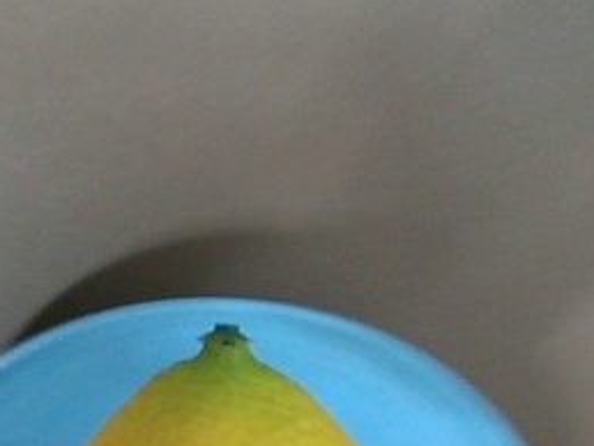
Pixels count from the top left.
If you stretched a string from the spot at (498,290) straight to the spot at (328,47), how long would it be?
around 8.3 cm
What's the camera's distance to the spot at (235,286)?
around 25.3 cm
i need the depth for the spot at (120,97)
around 23.7 cm
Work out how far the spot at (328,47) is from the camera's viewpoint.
around 23.5 cm
